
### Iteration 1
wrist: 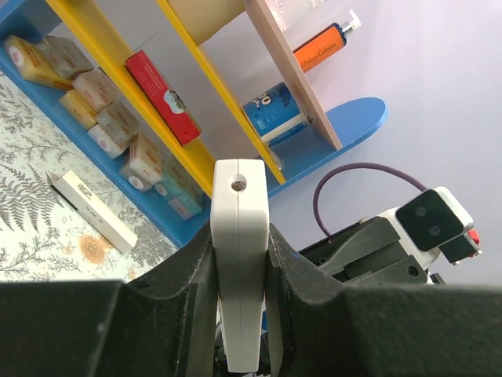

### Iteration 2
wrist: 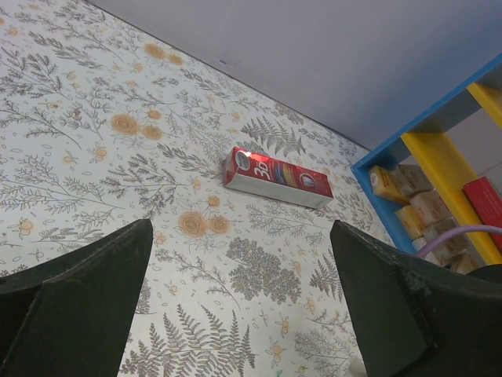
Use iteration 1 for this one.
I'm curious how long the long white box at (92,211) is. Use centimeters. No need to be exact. Estimated 15 centimeters.
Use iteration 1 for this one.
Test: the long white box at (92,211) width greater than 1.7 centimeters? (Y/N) Y.
